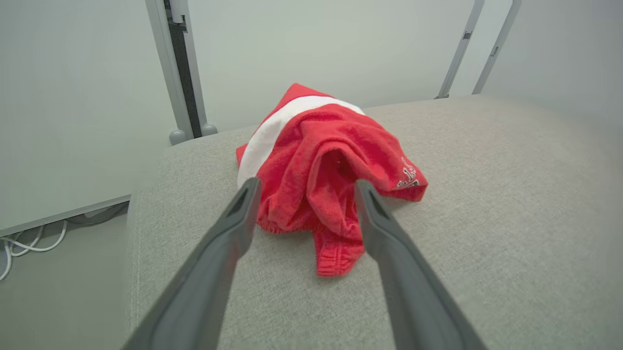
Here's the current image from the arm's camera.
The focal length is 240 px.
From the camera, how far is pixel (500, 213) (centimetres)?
26.1 cm
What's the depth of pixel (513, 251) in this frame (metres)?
0.222 m
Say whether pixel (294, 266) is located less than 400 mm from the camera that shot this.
yes
